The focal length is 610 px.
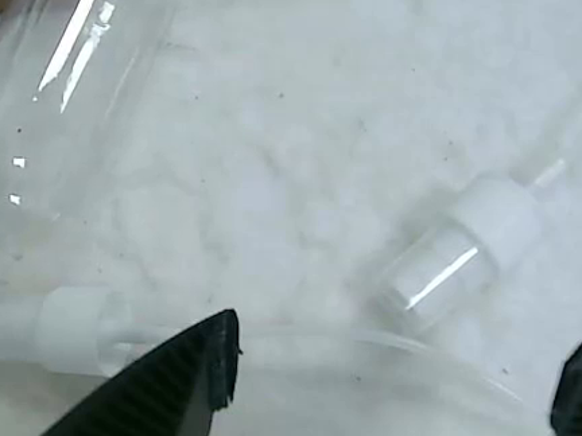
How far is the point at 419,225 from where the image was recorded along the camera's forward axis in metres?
0.167

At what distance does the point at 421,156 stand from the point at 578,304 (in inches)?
2.22

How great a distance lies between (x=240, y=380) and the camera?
0.513ft

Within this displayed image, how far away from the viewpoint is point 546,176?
6.59 inches

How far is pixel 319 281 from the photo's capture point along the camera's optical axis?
16.4 centimetres

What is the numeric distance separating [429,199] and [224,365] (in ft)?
0.257

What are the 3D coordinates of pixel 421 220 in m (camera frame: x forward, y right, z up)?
(0.167, 0.036, -0.001)

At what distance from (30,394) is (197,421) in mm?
74

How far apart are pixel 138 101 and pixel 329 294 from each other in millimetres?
85

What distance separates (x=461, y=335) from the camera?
6.14 inches

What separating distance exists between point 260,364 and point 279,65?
0.091 m

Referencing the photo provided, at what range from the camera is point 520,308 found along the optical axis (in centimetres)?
15.7

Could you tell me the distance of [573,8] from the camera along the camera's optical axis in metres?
0.187

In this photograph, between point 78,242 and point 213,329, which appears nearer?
point 213,329

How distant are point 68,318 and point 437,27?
0.136 m

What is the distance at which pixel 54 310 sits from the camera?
145 mm

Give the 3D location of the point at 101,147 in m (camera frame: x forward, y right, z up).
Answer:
(0.183, -0.057, 0.021)

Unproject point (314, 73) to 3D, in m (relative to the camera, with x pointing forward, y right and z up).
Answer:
(0.187, 0.007, 0.044)

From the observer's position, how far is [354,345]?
0.516 feet

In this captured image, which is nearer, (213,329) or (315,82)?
(213,329)
